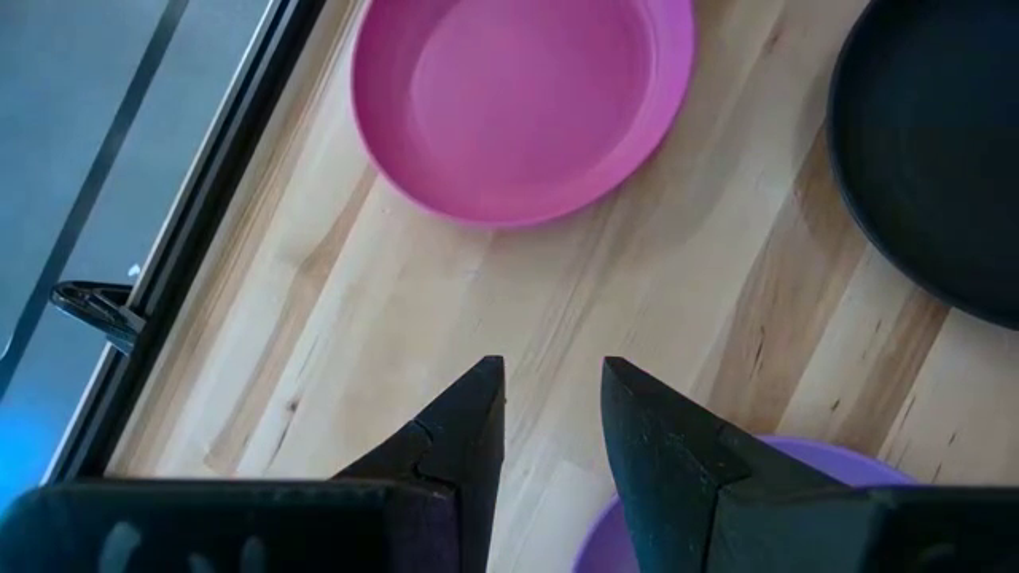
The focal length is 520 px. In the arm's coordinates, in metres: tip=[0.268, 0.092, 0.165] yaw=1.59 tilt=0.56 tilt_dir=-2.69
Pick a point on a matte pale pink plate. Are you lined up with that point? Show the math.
Matte pale pink plate: pixel (518, 93)
Spot straight below the gripper: (618, 375)
Gap right in the picture ≈ -0.052 m
Gap up in the picture ≈ 0.165 m
Picture right, in the arm's axes = (cos(yaw), sin(yaw)) = (cos(1.59), sin(1.59)) = (-0.019, 1.000)
Picture up, in the arm's axes = (-sin(yaw), cos(yaw)) = (-1.000, -0.019)
Move = gap right × picture right + gap up × picture up = -0.052 × (-0.019, 1.000) + 0.165 × (-1.000, -0.019) = (-0.164, -0.055) m
Target = tip + move = (0.268, 0.092) + (-0.164, -0.055) = (0.104, 0.037) m
Length of the move = √((-0.164)² + (-0.055)²) = 0.173 m
Lined up (within 0.02 m)? 0.173 ≥ 0.02, so no
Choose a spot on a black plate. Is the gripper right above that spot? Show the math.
Black plate: pixel (925, 81)
Spot straight below the gripper: (618, 375)
Gap right in the picture ≈ 0.154 m
Gap up in the picture ≈ 0.140 m
Picture right, in the arm's axes = (cos(yaw), sin(yaw)) = (cos(1.59), sin(1.59)) = (-0.019, 1.000)
Picture up, in the arm's axes = (-sin(yaw), cos(yaw)) = (-1.000, -0.019)
Move = gap right × picture right + gap up × picture up = 0.154 × (-0.019, 1.000) + 0.140 × (-1.000, -0.019) = (-0.143, 0.151) m
Target = tip + move = (0.268, 0.092) + (-0.143, 0.151) = (0.125, 0.243) m
Length of the move = √((-0.143)² + 0.151²) = 0.208 m
Lined up (within 0.02 m)? 0.208 ≥ 0.02, so no
